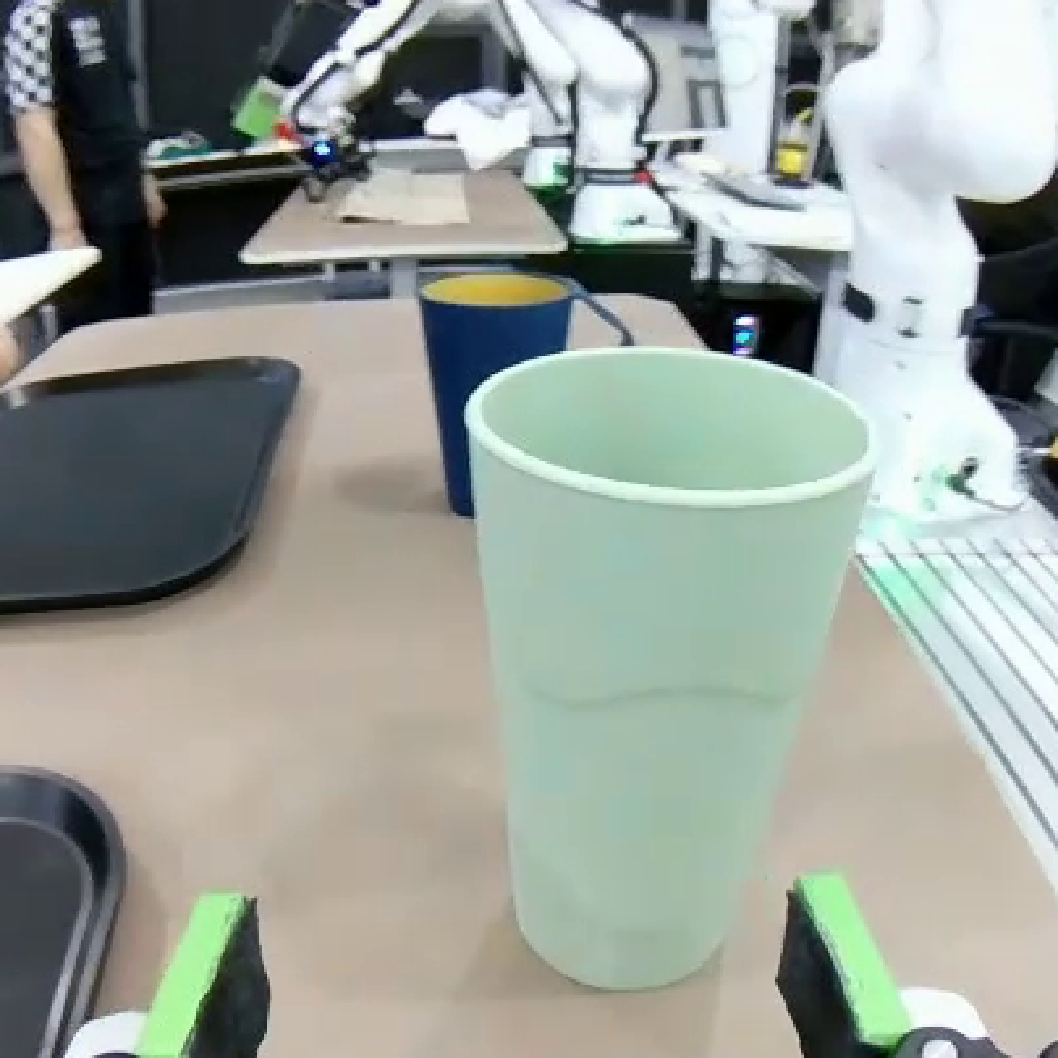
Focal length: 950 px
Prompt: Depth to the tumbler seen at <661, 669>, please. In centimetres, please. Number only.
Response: 18.2

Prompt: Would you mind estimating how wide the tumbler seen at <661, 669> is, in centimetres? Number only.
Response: 7.2

